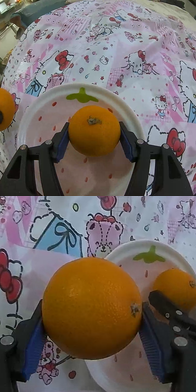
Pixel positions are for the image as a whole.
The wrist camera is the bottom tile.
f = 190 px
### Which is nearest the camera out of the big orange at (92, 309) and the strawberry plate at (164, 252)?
the big orange

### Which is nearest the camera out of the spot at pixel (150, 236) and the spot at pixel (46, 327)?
the spot at pixel (46, 327)

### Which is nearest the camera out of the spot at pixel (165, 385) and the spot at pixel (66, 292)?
the spot at pixel (66, 292)

